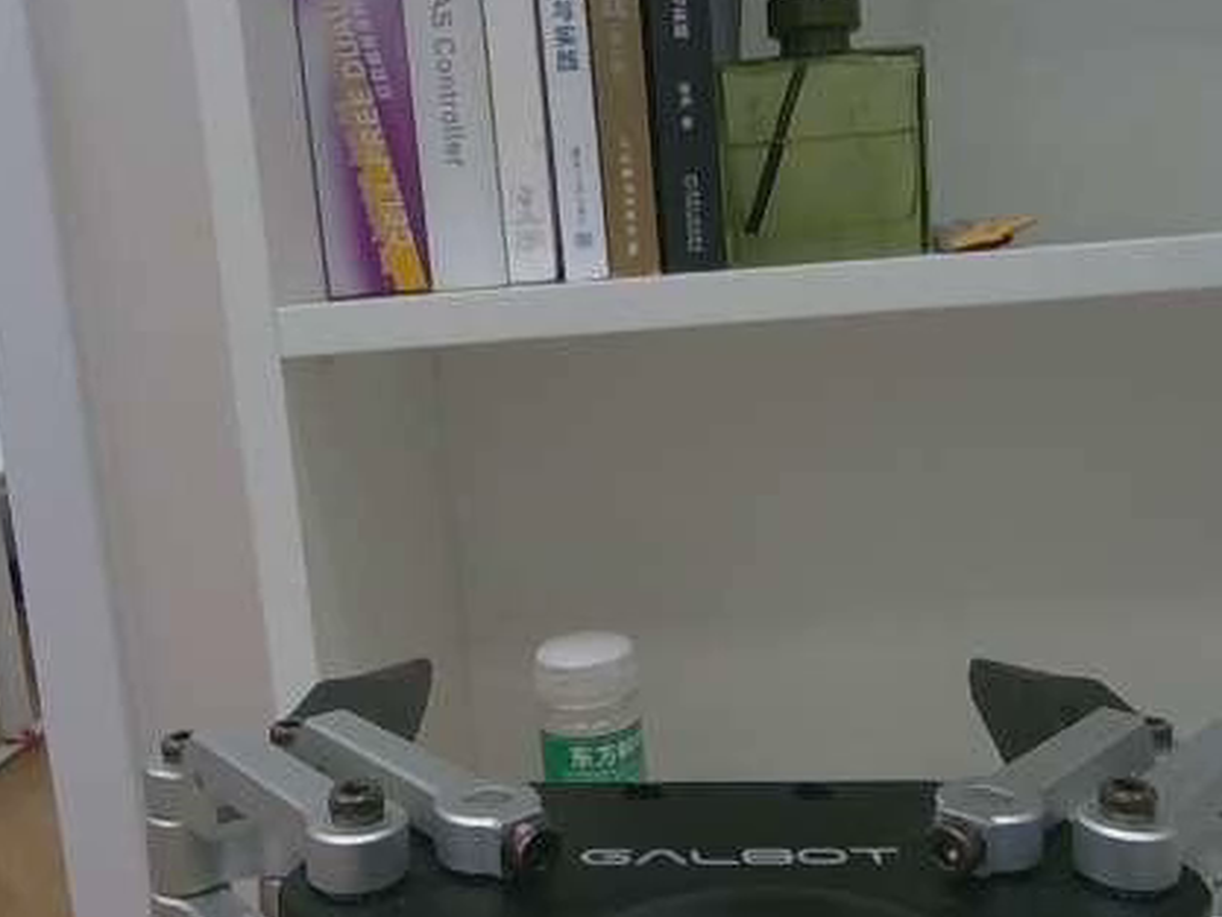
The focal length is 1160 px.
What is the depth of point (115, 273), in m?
0.664
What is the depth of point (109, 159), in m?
0.655
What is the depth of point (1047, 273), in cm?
39.5
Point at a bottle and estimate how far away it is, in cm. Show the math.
Pixel: (590, 666)
Edge pixels: (543, 713), (637, 704)
Span in the image = √((637 − 543)² + (713 − 704)²) = 94 px
Real span ≈ 3.6 cm
Distance from the camera = focal length × real span / span in the image = 1160 × 3.6 / 94 = 44.4 cm
